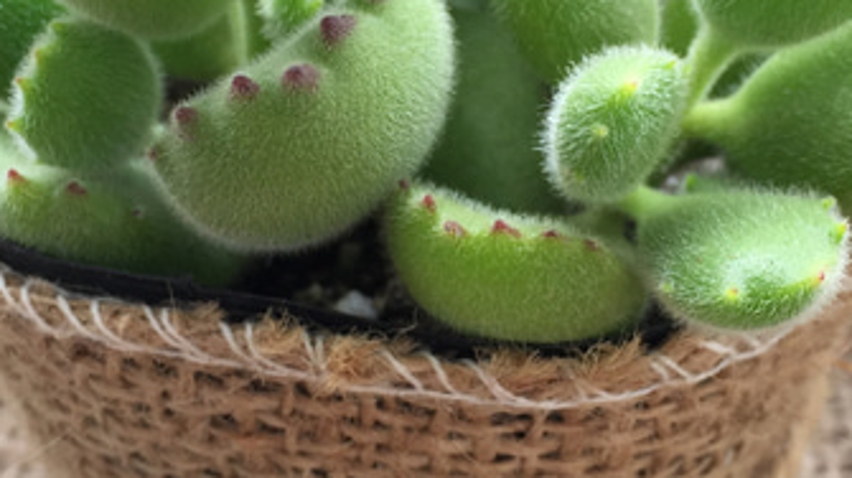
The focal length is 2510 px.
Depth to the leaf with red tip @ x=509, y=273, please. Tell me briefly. The leaf with red tip @ x=509, y=273 is at a depth of 17.4 cm.
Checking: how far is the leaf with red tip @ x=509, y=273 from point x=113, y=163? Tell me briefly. The Euclidean distance from the leaf with red tip @ x=509, y=273 to point x=113, y=163 measures 3.2 cm.
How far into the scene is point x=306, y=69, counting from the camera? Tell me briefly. Looking through the camera, point x=306, y=69 is about 17.0 cm away.
